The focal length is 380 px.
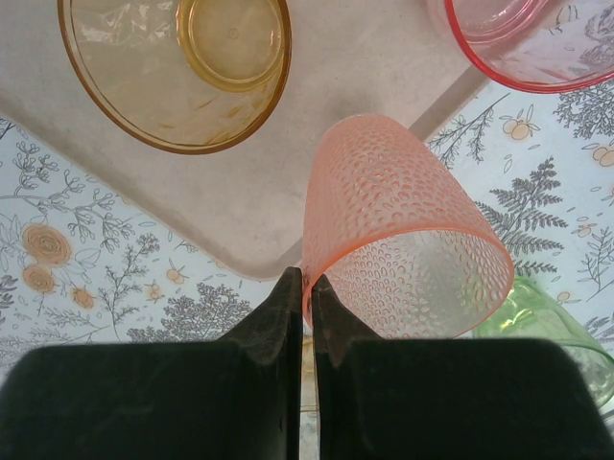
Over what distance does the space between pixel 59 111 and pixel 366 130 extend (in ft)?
0.65

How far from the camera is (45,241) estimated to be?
0.30m

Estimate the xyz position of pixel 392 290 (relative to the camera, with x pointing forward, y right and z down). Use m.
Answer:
(0.182, 0.043, 0.029)

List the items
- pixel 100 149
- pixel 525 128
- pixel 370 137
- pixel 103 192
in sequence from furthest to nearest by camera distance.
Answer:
pixel 103 192, pixel 100 149, pixel 525 128, pixel 370 137

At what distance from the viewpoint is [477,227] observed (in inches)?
4.83

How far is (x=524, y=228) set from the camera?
0.851 feet

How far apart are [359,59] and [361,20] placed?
20mm

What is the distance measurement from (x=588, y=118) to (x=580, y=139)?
0.01m

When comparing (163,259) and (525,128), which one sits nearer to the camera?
(525,128)

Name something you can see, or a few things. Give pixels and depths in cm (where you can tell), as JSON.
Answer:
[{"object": "pale pink tray", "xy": [365, 78], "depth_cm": 21.7}, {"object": "salmon-orange dotted glass", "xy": [404, 240]}]

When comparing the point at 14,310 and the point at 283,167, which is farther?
the point at 14,310

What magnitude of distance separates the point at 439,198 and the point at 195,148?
0.10m

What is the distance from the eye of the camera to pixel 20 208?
0.936ft

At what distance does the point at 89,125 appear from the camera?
0.24 m

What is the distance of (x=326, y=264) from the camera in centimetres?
12.7

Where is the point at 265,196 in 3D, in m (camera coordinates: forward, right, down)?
(0.260, -0.026, -0.023)

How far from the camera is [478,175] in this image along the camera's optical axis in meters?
0.24

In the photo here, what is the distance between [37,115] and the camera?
244 mm
